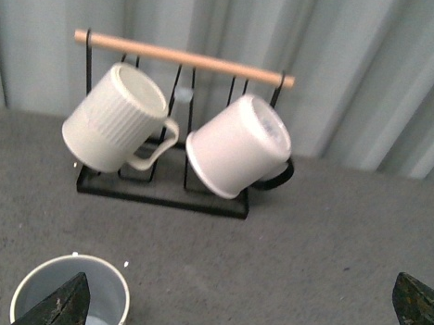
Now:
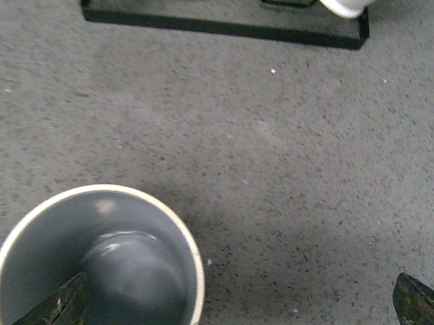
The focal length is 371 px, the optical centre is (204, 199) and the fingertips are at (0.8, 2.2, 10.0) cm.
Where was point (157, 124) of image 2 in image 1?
[113, 252]
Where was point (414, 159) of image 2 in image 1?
[278, 283]
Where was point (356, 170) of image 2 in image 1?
[241, 287]
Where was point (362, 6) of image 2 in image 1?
[236, 193]
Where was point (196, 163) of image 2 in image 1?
[136, 276]
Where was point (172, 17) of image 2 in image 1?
[130, 194]
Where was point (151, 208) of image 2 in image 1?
[111, 281]
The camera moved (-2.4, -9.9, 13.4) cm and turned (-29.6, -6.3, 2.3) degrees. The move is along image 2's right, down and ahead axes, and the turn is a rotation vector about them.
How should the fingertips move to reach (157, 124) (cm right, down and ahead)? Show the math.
Same point in image 1: (113, 252)
Lens distortion: small
Without the rotation = (113, 252) rotated by (29.6, 6.3, -2.3) degrees = (150, 57)
Disparity in y = 57 − 124 = -67 px
Pixels from centre = 57 − 199 = -142 px
Depth = (focal length × move down − pixels from centre × move ahead) ÷ disparity = (371 × (-9.9) − (-142) × 13.4) ÷ (-67) = (-3672.9 − (-1902.8)) ÷ (-67) = -1770.1 ÷ (-67) = 26.4 cm
Right of the camera = (x − centre x) × depth ÷ focal length = (157 − 204) × 26.4 ÷ 371 = -3.3 cm
Down from the camera = (y − centre y) × depth ÷ focal length = (124 − 199) × 26.4 ÷ 371 = -5.3 cm
Offset = (right, down, depth) − fingertips = (-3.3, -5.3, 26.4) − (0.8, 2.2, 10.0) = (-4.1, -7.5, 16.4) cm
If I closed now, would that point be between the fingertips? no
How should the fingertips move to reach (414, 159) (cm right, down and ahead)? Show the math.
Same point in image 1: (278, 283)
Lens distortion: small
Without the rotation = (278, 283) rotated by (29.6, 6.3, -2.3) degrees = (324, 82)
Disparity in x = 324 − 414 = -90 px
Pixels from centre = 324 − 204 = 120 px
Depth = (focal length × move right − pixels from centre × move ahead) ÷ disparity = (371 × (-2.4) − 120 × 13.4) ÷ (-90) = (-890.4 − 1608) ÷ (-90) = -2498.4 ÷ (-90) = 27.8 cm
Right of the camera ≈ 15.9 cm
Down from the camera ≈ -3.1 cm
Offset = (right, down, depth) − fingertips = (15.9, -3.1, 27.8) − (0.8, 2.2, 10.0) = (15.1, -5.3, 17.8) cm
If I closed now, would that point be between the fingertips? no
